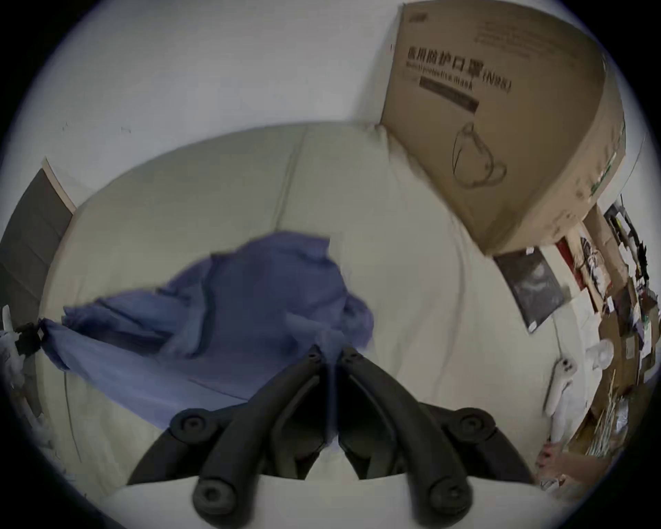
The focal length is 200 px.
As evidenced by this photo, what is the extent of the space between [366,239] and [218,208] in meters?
0.26

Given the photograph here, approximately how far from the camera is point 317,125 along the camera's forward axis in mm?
511

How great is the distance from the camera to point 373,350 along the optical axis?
20.5 cm

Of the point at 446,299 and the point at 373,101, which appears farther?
the point at 373,101

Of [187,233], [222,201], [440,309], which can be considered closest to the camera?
[440,309]

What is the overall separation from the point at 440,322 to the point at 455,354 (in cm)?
5.0

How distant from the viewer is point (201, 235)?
0.27 meters

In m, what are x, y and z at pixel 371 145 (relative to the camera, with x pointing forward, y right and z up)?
(0.458, 0.112, 0.323)

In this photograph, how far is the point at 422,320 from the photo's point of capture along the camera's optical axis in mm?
227

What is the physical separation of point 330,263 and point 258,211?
15.2cm

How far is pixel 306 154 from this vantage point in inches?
15.96

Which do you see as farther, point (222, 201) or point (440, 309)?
point (222, 201)

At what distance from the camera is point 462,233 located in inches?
12.50

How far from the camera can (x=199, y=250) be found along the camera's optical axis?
25.5 centimetres

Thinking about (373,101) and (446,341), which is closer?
(446,341)

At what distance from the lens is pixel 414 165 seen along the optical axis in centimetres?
42.5

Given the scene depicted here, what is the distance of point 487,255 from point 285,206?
379 millimetres

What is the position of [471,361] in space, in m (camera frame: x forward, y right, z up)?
(0.199, 0.191, -0.131)

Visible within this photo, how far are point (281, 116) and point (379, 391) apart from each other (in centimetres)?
72.1

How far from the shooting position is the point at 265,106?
46.6cm

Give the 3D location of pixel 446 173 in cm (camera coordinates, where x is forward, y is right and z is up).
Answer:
(35.8, 25.9, 20.4)

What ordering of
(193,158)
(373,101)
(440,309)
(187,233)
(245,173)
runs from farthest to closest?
(373,101) → (193,158) → (245,173) → (187,233) → (440,309)

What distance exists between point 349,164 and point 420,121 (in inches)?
9.73
